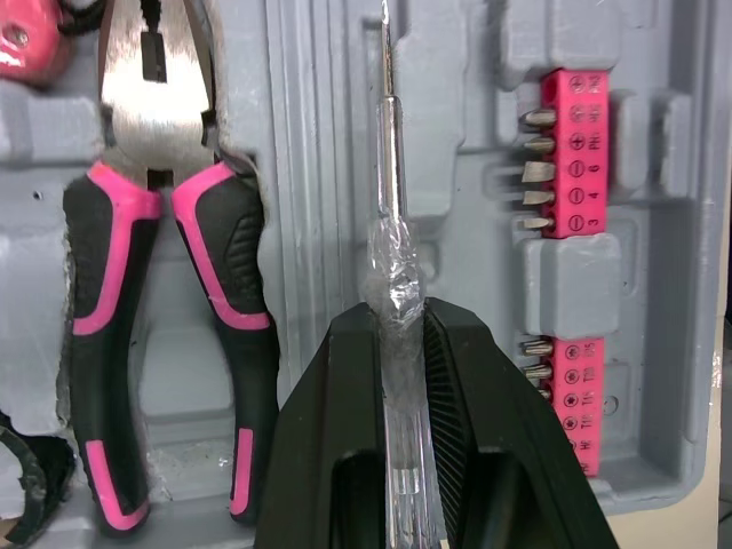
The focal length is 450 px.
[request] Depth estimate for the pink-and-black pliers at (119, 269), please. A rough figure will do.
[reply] That's 4 inches.
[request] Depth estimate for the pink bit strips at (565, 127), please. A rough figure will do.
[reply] That's 5 inches.
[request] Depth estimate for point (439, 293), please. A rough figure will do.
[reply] That's 5 inches.
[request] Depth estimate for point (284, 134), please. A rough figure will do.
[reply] That's 5 inches.
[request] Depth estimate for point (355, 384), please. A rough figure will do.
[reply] That's 3 inches.
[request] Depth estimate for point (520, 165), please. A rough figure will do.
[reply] That's 5 inches.
